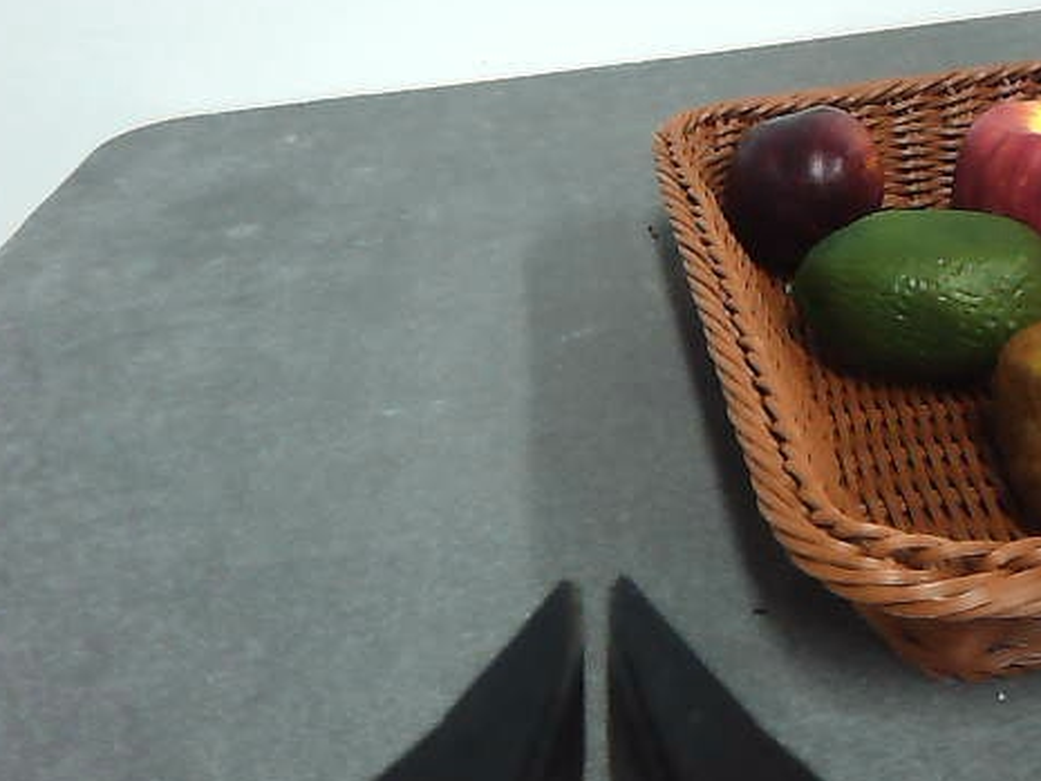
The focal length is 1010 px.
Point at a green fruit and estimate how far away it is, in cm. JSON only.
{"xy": [916, 292], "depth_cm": 30.6}
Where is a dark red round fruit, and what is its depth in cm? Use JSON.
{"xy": [807, 173], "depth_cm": 37.5}
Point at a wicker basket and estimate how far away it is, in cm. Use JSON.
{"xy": [876, 482], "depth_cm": 29.7}
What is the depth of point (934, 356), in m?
0.311
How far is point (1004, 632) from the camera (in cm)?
22.3
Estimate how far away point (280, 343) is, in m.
0.424
